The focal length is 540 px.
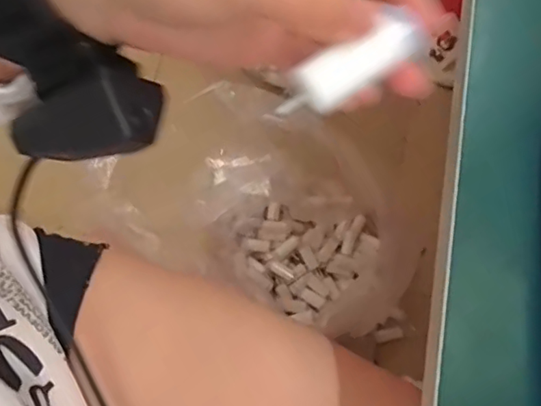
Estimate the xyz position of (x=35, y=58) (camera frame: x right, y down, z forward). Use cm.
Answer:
(-9.6, -5.9, 23.2)

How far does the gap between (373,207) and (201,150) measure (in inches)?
14.58

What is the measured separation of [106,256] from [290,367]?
0.18 meters

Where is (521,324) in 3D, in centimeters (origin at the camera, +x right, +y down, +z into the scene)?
(11.9, 5.7, 24.8)

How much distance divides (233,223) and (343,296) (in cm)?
22.6

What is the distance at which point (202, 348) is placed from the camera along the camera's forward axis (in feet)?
1.21

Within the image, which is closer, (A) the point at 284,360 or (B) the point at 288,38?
(B) the point at 288,38

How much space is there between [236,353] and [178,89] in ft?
1.31

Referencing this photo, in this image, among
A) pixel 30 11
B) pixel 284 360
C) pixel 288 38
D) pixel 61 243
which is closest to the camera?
pixel 30 11

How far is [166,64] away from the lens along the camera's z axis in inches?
25.85

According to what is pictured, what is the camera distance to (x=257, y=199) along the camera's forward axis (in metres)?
0.92

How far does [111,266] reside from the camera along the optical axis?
1.424 ft

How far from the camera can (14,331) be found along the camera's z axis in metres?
0.35

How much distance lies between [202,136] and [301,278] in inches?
13.96

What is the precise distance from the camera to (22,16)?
21.8 cm

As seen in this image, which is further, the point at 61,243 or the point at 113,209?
the point at 113,209

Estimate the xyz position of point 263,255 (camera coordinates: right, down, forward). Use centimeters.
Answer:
(-1.1, 9.2, 93.9)

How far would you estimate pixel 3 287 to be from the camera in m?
0.37

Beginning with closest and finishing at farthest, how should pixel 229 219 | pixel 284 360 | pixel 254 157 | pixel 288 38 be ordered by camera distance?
1. pixel 288 38
2. pixel 284 360
3. pixel 254 157
4. pixel 229 219

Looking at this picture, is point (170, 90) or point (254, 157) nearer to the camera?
point (170, 90)

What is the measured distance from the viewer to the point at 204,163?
2.344 feet

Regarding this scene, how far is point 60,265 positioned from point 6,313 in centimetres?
10.3

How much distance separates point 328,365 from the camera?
0.34 metres
